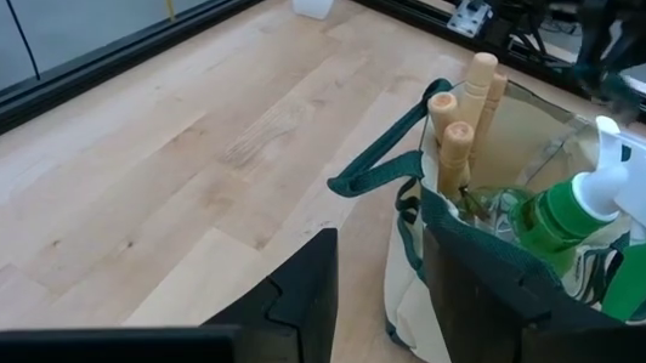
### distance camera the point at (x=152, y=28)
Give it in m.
0.503 m

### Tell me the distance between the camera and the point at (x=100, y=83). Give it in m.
0.428 m

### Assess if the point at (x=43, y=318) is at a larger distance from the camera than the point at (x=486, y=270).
yes

